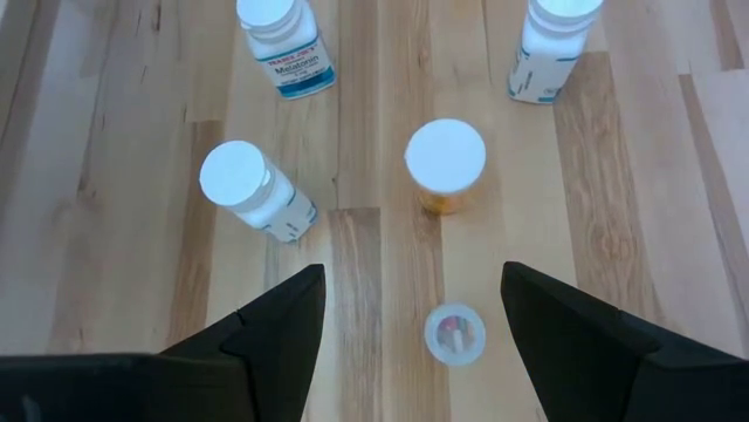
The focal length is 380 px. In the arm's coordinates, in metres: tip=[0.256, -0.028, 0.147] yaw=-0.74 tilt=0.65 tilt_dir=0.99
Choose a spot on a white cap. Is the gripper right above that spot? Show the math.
White cap: pixel (446, 150)
Spot straight below the gripper: (422, 310)
Error right in the picture ≈ 0.018 m
Error up in the picture ≈ 0.086 m
Picture right, in the arm's axes = (cos(yaw), sin(yaw)) = (cos(-0.74), sin(-0.74)) = (0.738, -0.674)
Picture up, in the arm's axes = (-sin(yaw), cos(yaw)) = (0.674, 0.738)
Move = error right · picture right + error up · picture up = 0.018 · (0.738, -0.674) + 0.086 · (0.674, 0.738) = (0.071, 0.051) m
Target = tip + move = (0.256, -0.028) + (0.071, 0.051) = (0.327, 0.023) m
Distance to move = √(0.071² + 0.051²) = 0.087 m
Lined up (within 0.02 m)? 0.087 ≥ 0.02, so no
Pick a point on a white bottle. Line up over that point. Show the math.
White bottle: pixel (279, 25)
Spot straight below the gripper: (422, 310)
Error right in the picture ≈ -0.083 m
Error up in the picture ≈ 0.172 m
Picture right, in the arm's axes = (cos(yaw), sin(yaw)) = (cos(-0.74), sin(-0.74)) = (0.738, -0.674)
Picture up, in the arm's axes = (-sin(yaw), cos(yaw)) = (0.674, 0.738)
Move = error right · picture right + error up · picture up = -0.083 · (0.738, -0.674) + 0.172 · (0.674, 0.738) = (0.055, 0.183) m
Target = tip + move = (0.256, -0.028) + (0.055, 0.183) = (0.311, 0.155) m
Distance to move = √(0.055² + 0.183²) = 0.191 m
Already lined up (within 0.02 m)? 0.191 ≥ 0.02, so no
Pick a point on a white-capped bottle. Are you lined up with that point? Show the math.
White-capped bottle: pixel (559, 19)
Spot straight below the gripper: (422, 310)
Error right in the picture ≈ 0.085 m
Error up in the picture ≈ 0.153 m
Picture right, in the arm's axes = (cos(yaw), sin(yaw)) = (cos(-0.74), sin(-0.74)) = (0.738, -0.674)
Picture up, in the arm's axes = (-sin(yaw), cos(yaw)) = (0.674, 0.738)
Move = error right · picture right + error up · picture up = 0.085 · (0.738, -0.674) + 0.153 · (0.674, 0.738) = (0.166, 0.056) m
Target = tip + move = (0.256, -0.028) + (0.166, 0.056) = (0.422, 0.028) m
Distance to move = √(0.166² + 0.056²) = 0.175 m
Lined up (within 0.02 m)? 0.175 ≥ 0.02, so no
